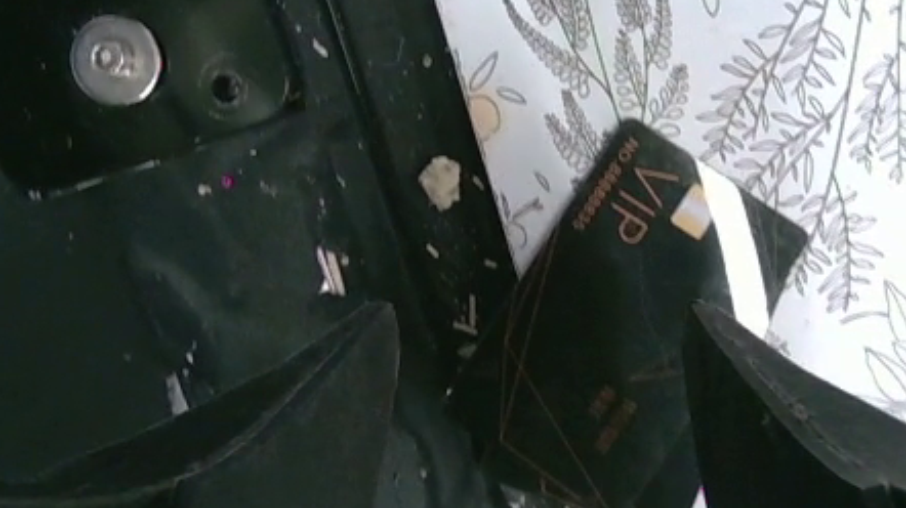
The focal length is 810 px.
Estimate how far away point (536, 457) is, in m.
0.199
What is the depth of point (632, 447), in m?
0.199
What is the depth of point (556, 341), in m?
0.195
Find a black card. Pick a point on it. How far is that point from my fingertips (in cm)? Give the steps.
Where the fingertips would meet: pixel (538, 324), depth ≈ 14.9 cm
Black card: pixel (570, 394), depth ≈ 19.6 cm
Forward = object depth − fingertip depth = 19.6 − 14.9 = 4.7 cm
Right of the fingertips ≈ 0.7 cm
Down from the fingertips ≈ 2.3 cm
Total distance = √(forward² + right² + down²) = √(4.7² + 0.7² + 2.3²) = 5.3 cm
